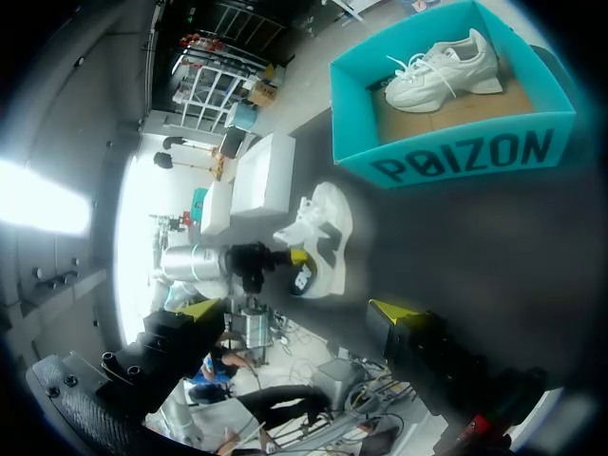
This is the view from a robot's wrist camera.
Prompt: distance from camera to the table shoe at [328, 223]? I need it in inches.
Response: 18.0 in

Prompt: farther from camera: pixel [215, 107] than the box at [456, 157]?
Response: yes

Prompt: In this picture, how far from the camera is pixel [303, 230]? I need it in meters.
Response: 0.444 m

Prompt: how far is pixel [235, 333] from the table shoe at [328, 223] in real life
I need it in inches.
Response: 88.2 in

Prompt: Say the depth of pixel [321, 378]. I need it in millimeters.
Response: 1024 mm

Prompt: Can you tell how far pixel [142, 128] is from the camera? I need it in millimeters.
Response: 3311 mm

